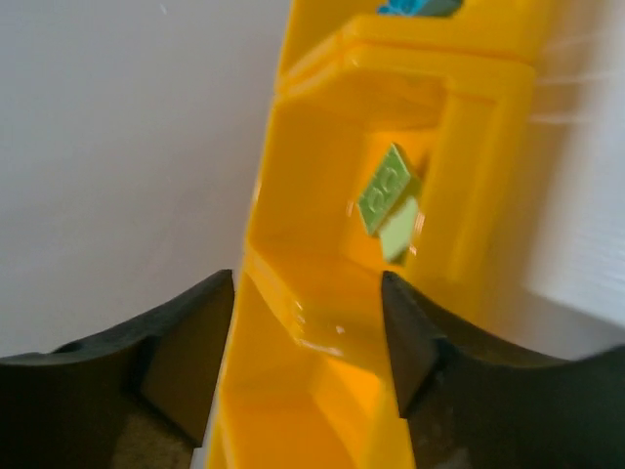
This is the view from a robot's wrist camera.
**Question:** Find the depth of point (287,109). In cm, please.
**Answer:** 26.7

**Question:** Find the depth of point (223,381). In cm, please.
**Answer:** 29.5

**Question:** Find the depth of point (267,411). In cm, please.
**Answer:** 28.3

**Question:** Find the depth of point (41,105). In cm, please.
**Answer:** 32.9

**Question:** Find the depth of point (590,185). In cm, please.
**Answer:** 13.7

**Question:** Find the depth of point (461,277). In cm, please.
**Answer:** 14.6

